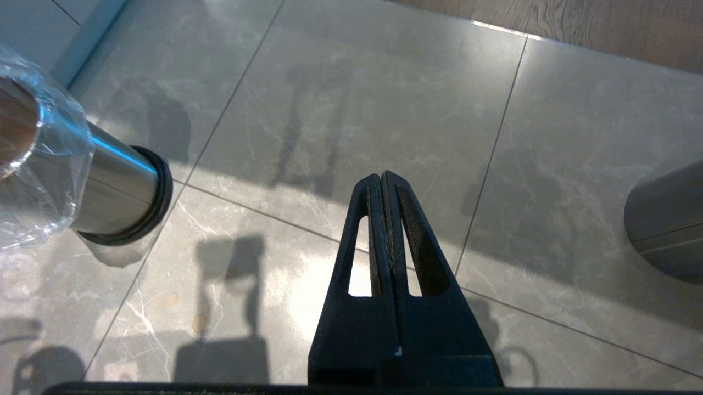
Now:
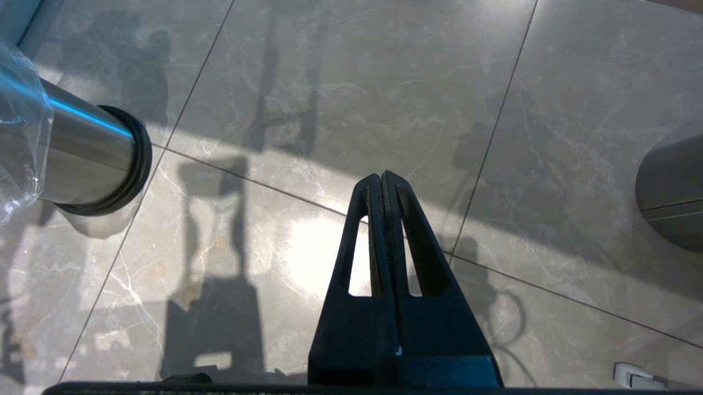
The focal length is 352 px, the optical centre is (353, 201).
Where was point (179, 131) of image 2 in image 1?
[199, 168]
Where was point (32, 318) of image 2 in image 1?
[46, 344]
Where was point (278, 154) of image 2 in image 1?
[289, 189]
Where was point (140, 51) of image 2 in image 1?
[168, 99]
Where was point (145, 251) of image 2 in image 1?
[160, 279]
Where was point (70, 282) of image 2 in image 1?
[86, 309]
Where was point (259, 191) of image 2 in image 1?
[270, 223]
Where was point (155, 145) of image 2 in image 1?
[176, 180]
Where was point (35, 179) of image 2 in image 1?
[73, 204]
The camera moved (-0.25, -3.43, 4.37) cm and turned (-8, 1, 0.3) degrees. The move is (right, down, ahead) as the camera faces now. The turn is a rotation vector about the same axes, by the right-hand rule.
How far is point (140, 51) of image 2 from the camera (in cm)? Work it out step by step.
In image 1: (168, 99)
Lens distortion: small
Without the rotation = (168, 99) rotated by (8, -1, -0.3) degrees = (149, 43)
Disparity in x = 149 − 140 = 9 px, too small to triangulate
Estimated depth ≈ 72.0 cm
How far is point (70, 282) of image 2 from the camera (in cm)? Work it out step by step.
In image 1: (86, 309)
Lens distortion: small
Without the rotation = (86, 309) rotated by (8, -1, -0.3) degrees = (86, 260)
Disparity in y = 260 − 282 = -22 px
Pixels from centre = 260 − 201 = 59 px
Depth = (focal length × move down − pixels from centre × move ahead) / disparity = (352 × (-3.43) − 59 × 4.37) / (-22) = (-1207.36 − 257.83) / (-22) = -1465.19 / (-22) = 66.6 cm
